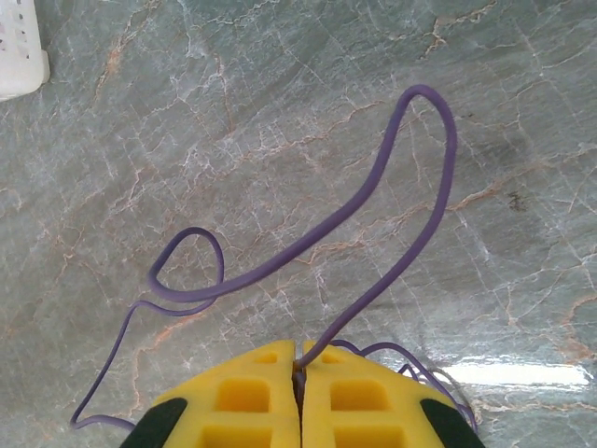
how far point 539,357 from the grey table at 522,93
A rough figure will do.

105 mm

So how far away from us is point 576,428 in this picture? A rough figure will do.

144 mm

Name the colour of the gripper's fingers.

Bright yellow, with dark parts

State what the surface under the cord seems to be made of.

It seems to be made of polished stone, such as marble.

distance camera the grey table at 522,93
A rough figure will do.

137 mm

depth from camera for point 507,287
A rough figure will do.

148 mm

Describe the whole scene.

A gripper with two yellow fingers is at the bottom of the view, with a long purple cord running from between its tips. The cord loops and curves across a grey-green, veined surface. Part of a white object with small holes shows in the top left corner, and a bright reflection shines at the lower right.

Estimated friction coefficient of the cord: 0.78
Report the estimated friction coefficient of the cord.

The cord's estimated friction coefficient is 0.78.

